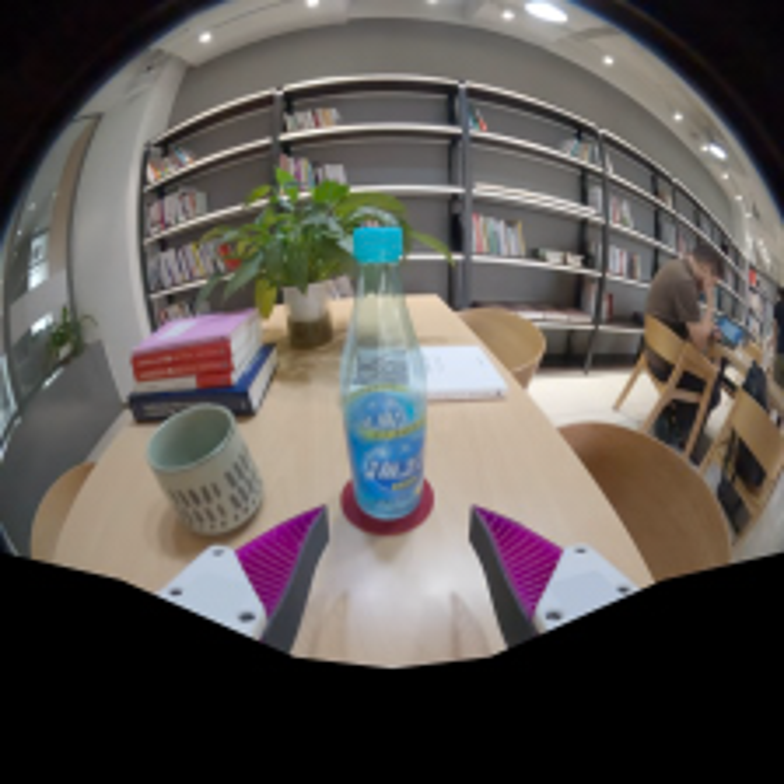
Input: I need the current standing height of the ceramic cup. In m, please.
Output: 0.091 metres.
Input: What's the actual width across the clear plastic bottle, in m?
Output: 0.054 metres.
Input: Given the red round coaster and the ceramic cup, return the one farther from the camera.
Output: The red round coaster.
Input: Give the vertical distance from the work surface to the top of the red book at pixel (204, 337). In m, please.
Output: 0.119 metres.
